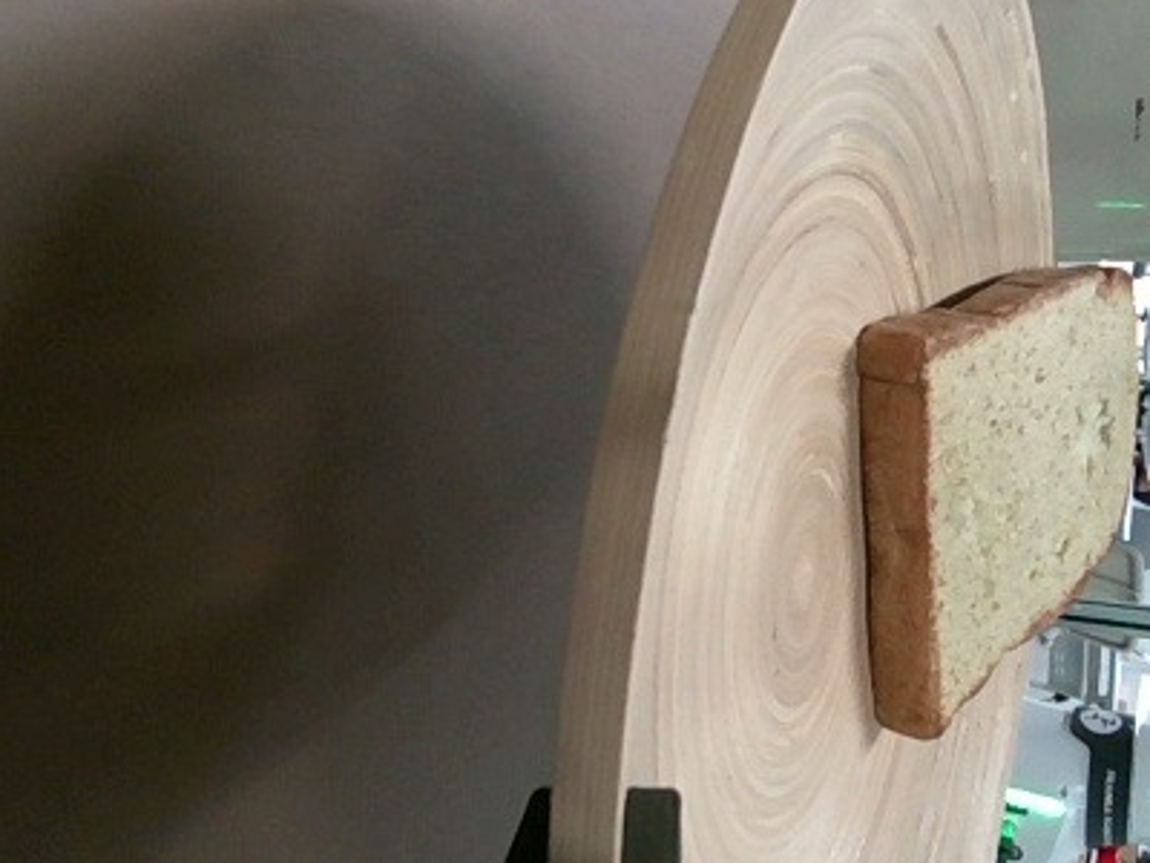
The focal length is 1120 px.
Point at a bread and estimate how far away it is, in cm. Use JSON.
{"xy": [996, 493], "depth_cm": 30.2}
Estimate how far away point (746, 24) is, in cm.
15.2
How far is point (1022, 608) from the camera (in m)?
0.325
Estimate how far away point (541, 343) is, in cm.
29.9
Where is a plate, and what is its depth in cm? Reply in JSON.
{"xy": [754, 565], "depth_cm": 23.0}
